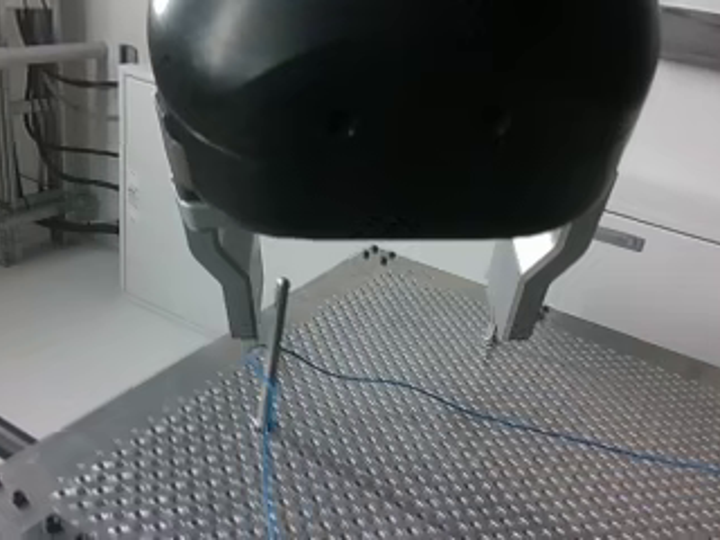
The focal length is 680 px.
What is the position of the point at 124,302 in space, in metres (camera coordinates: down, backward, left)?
(0.100, -2.067, 0.721)

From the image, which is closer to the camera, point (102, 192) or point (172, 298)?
point (172, 298)

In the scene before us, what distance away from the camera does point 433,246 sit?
1507mm

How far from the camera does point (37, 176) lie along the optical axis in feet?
7.28

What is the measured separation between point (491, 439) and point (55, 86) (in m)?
1.91

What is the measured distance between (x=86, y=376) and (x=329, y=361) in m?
1.18

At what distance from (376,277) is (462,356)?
0.20 meters

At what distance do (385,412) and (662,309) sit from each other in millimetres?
854

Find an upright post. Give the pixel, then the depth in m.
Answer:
(275, 338), 0.587 m

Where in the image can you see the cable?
[473,412]

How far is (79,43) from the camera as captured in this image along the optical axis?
202.1 centimetres

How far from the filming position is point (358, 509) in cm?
56.1

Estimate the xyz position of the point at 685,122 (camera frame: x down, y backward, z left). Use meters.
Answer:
(-0.303, -1.455, -0.668)

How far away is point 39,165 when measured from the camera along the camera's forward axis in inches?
86.64

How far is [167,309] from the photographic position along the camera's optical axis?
199.8cm

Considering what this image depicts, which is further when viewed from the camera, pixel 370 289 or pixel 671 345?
pixel 671 345

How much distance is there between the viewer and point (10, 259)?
84.39 inches

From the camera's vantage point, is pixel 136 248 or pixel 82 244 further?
pixel 82 244

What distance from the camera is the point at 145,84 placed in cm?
176.2
